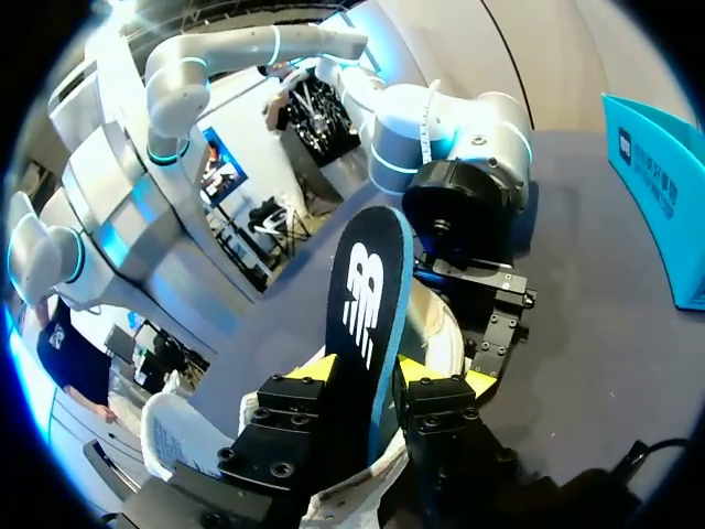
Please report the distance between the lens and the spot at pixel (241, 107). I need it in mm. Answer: That's 2117mm.
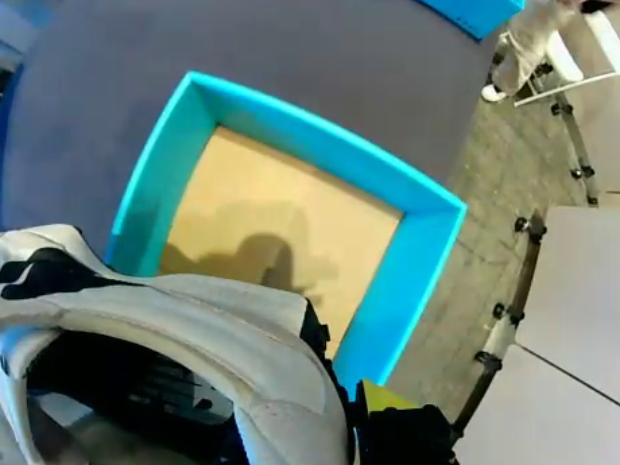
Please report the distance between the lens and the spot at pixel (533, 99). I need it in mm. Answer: That's 1145mm.
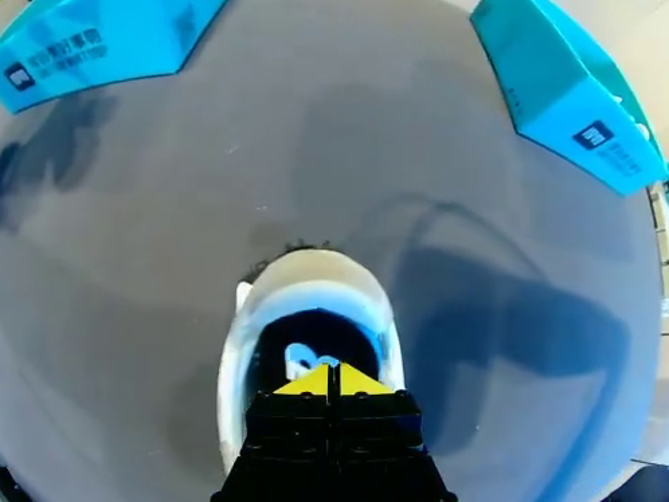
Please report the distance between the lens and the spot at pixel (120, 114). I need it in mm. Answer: That's 206mm.
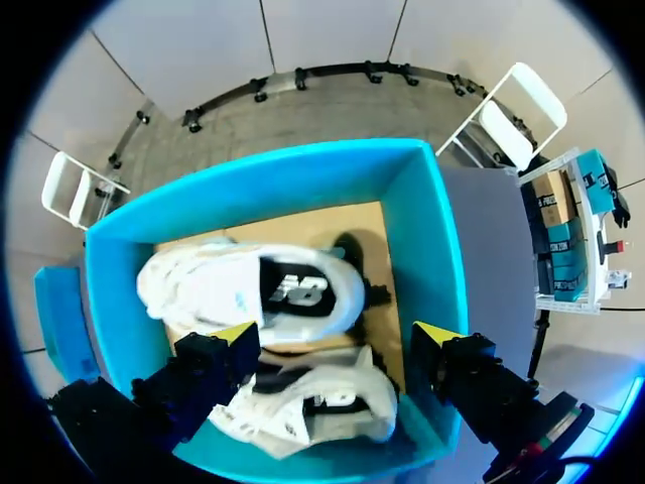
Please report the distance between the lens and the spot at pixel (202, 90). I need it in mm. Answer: That's 896mm.
